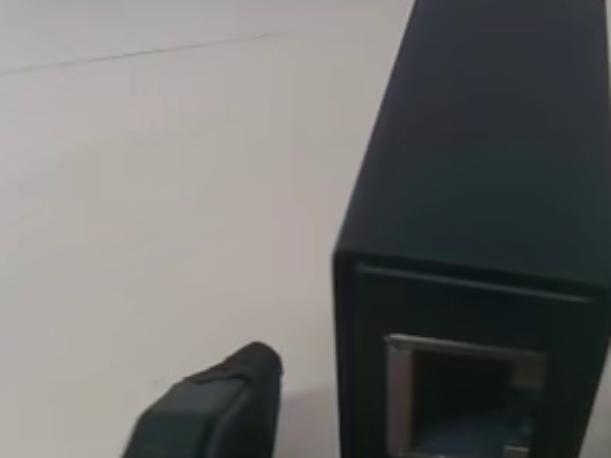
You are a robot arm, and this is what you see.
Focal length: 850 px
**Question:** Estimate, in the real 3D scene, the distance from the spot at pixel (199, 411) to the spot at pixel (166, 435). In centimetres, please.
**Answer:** 0.5 centimetres.

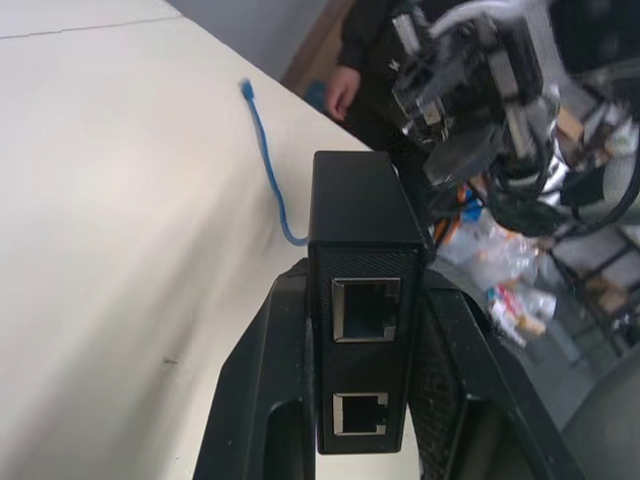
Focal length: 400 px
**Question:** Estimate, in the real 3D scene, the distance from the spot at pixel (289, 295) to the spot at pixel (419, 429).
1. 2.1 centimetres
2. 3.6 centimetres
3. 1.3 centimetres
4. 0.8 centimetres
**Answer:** 2. 3.6 centimetres

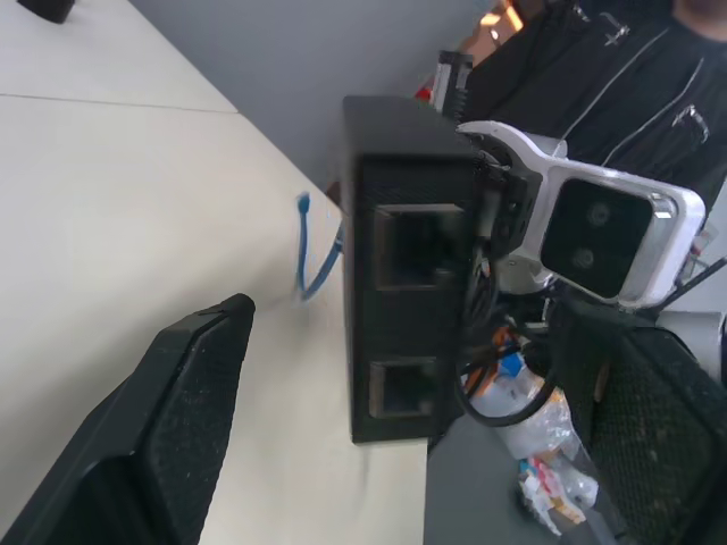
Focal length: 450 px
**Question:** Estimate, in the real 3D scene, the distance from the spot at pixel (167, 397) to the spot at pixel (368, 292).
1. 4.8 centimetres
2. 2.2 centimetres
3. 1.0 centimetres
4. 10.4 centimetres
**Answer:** 1. 4.8 centimetres

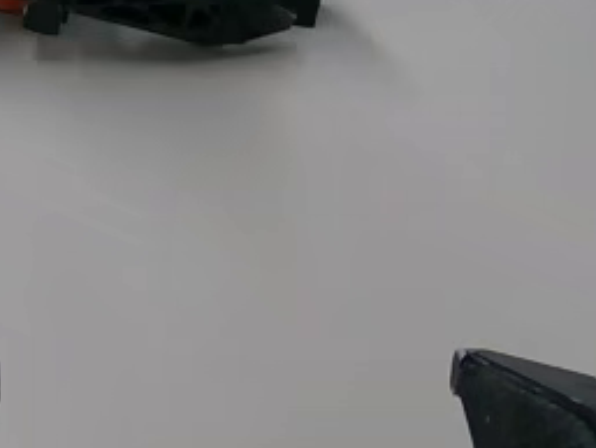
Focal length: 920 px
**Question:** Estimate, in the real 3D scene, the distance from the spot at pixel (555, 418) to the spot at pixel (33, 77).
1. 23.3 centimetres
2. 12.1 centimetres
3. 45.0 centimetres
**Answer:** 1. 23.3 centimetres

